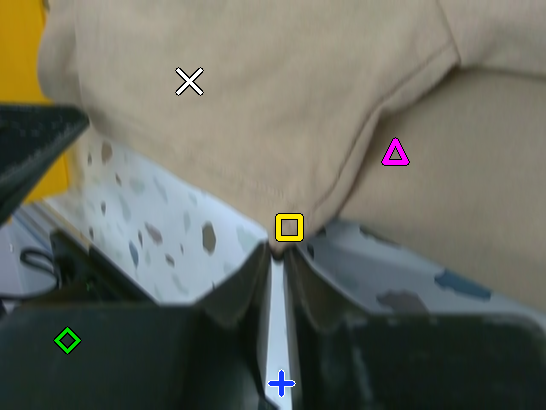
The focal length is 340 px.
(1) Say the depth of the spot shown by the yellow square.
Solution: Close to 5.4 inches.
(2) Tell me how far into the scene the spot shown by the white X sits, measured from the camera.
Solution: I'd say 6.1 inches.
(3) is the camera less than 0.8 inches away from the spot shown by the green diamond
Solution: nope
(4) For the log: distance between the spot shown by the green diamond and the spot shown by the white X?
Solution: Close to 5.7 inches.
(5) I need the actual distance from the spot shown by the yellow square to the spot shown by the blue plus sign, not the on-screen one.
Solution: ~4.5 inches
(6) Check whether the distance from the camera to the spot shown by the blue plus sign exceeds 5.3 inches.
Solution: yep
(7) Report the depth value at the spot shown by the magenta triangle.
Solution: Estimated at 4.4 inches.
